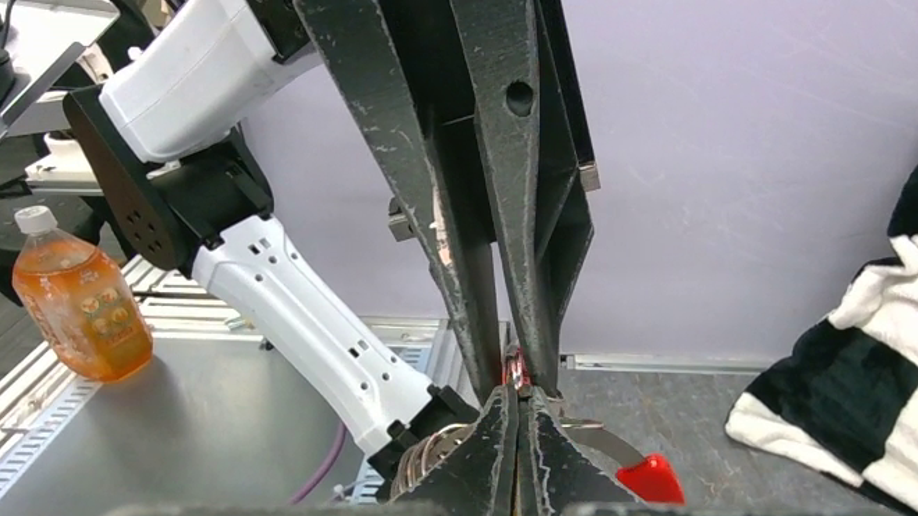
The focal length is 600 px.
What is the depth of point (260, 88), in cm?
32.8
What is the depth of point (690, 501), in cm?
57.4
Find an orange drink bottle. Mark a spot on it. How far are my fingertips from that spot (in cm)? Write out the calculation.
Where the fingertips would meet: at (519, 398), depth ~ 15.0 cm
Orange drink bottle: at (79, 302), depth ~ 63.0 cm
Ahead = object depth - fingertip depth = 63.0 - 15.0 = 48.0 cm
Right of the fingertips ~ -47.0 cm
Down from the fingertips ~ -4.6 cm
Straight-line distance = sqrt(ahead**2 + right**2 + down**2) = sqrt(48.0**2 + (-47.0)**2 + (-4.6)**2) = 67.3 cm
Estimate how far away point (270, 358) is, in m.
0.736
